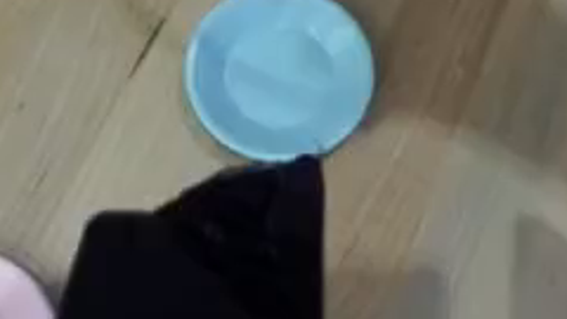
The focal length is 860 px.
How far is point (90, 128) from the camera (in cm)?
35.7
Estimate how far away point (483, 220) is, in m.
0.36
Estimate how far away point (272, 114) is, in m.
0.36
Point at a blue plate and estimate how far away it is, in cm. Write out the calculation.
Location: (277, 55)
Edges: (185, 73), (372, 73)
Apparent size = 372 - 185 = 187 px
Real size ≈ 7.9 cm
Distance = focal length · real size / apparent size = 860 · 7.9 / 187 = 36.3 cm
